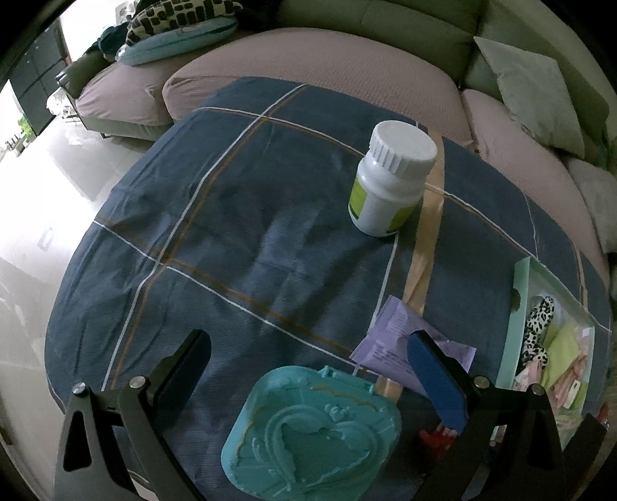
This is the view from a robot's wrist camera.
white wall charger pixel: No white wall charger in view.
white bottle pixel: <390, 185>
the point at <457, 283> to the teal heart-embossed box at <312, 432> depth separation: 5 in.
